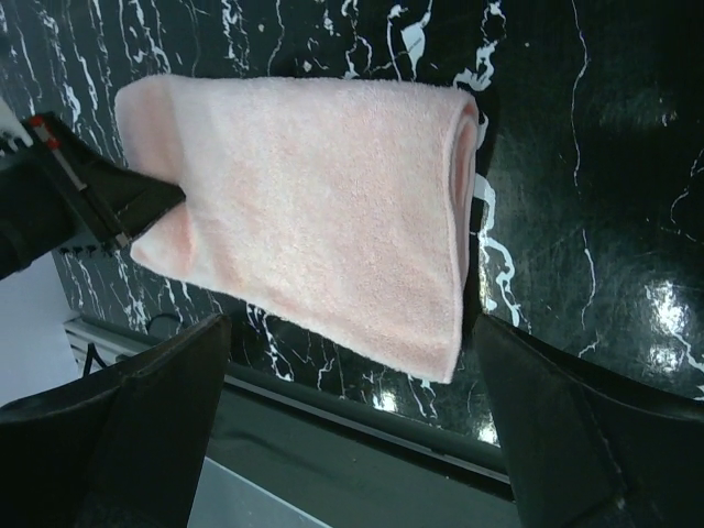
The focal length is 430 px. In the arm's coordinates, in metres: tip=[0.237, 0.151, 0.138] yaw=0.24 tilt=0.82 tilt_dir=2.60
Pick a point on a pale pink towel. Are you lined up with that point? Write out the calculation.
Pale pink towel: at (323, 215)
Going straight down, the gripper lands at: (489, 244)
Gap right in the picture ≈ -0.107 m
Gap up in the picture ≈ 0.007 m
Picture right, in the arm's axes = (cos(yaw), sin(yaw)) = (cos(0.24), sin(0.24)) = (0.971, 0.238)
Picture up, in the arm's axes = (-sin(yaw), cos(yaw)) = (-0.238, 0.971)
Move = gap right × picture right + gap up × picture up = -0.107 × (0.971, 0.238) + 0.007 × (-0.238, 0.971) = (-0.106, -0.019) m
Goal = tip + move = (0.237, 0.151) + (-0.106, -0.019) = (0.131, 0.132) m
Distance to move = √((-0.106)² + (-0.019)²) = 0.108 m
Lined up (within 0.02 m)? 0.108 ≥ 0.02, so no
